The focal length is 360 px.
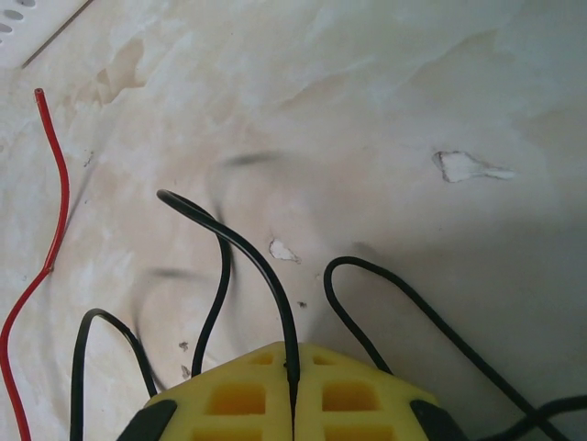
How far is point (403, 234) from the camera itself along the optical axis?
8.5 centimetres

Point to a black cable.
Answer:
(261, 266)

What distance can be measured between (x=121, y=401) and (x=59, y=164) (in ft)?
0.41

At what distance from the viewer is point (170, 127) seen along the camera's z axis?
14.1 centimetres

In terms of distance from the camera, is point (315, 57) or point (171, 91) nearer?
point (315, 57)

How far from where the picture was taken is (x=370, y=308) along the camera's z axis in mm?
87

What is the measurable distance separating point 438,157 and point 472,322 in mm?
37

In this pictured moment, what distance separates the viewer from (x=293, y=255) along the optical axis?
101 mm

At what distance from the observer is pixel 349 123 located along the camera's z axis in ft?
0.32

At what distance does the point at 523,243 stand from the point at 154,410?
0.08m

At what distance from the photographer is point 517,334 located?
0.07 meters

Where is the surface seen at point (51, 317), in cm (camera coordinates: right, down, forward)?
(-12.1, 4.6, 17.8)

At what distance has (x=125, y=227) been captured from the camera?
0.495 feet

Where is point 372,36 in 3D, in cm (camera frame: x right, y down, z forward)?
(2.1, -5.0, 9.6)

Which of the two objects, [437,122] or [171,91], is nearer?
[437,122]

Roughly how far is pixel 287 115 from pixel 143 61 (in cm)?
9.1

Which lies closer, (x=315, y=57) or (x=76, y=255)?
(x=315, y=57)

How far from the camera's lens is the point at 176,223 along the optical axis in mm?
132
